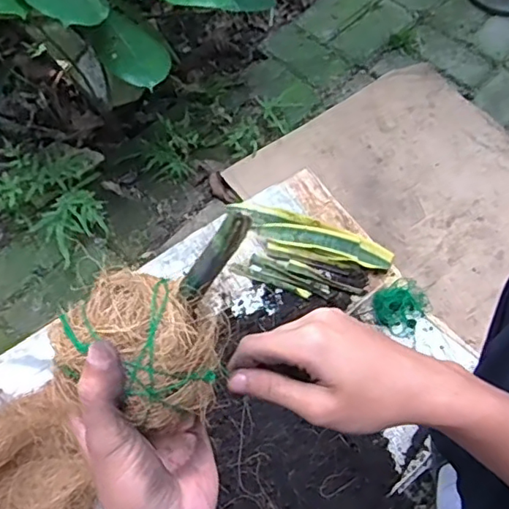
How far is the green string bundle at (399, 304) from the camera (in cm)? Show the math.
Opposite edges: (371, 304), (428, 304)
Real size ≈ 9.6 cm
Apparent size = 428 − 371 = 57 px
Focal length ≈ 550 px
Distance from the camera = focal length × real size / apparent size = 550 × 9.6 / 57 = 92.6 cm
